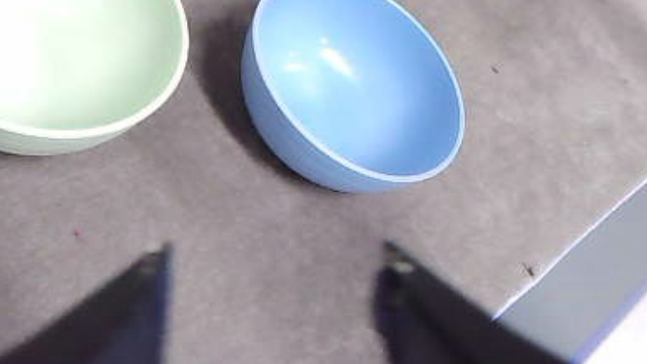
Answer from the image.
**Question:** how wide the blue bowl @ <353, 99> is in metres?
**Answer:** Best guess: 0.131 m.

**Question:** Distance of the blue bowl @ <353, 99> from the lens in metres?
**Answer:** The depth is 0.469 m.

